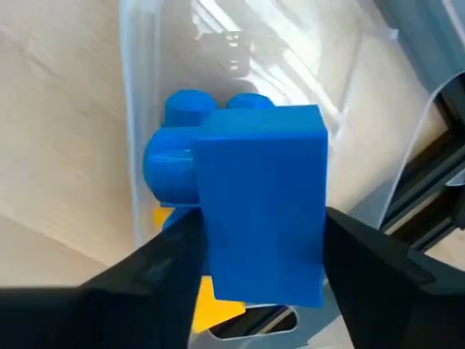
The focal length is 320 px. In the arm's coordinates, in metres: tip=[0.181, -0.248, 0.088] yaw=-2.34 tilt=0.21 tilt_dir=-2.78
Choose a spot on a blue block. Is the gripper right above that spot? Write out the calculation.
Blue block: pixel (259, 203)
Where the gripper would land: (258, 228)
Gap right in the image ≈ -0.004 m
Gap up in the image ≈ 0.017 m
Image right, in the arm's axes = (cos(yaw), sin(yaw)) = (cos(-2.34), sin(-2.34)) = (-0.696, -0.718)
Image up, in the arm's axes = (-sin(yaw), cos(yaw)) = (0.718, -0.696)
Move = gap right × image right + gap up × image up = -0.004 × (-0.696, -0.718) + 0.017 × (0.718, -0.696) = (0.015, -0.009) m
Target = tip + move = (0.181, -0.248) + (0.015, -0.009) = (0.196, -0.257) m
Length of the move = √(0.015² + (-0.009)²) = 0.017 m
Lined up (within 0.02 m)? 0.017 < 0.02, so yes
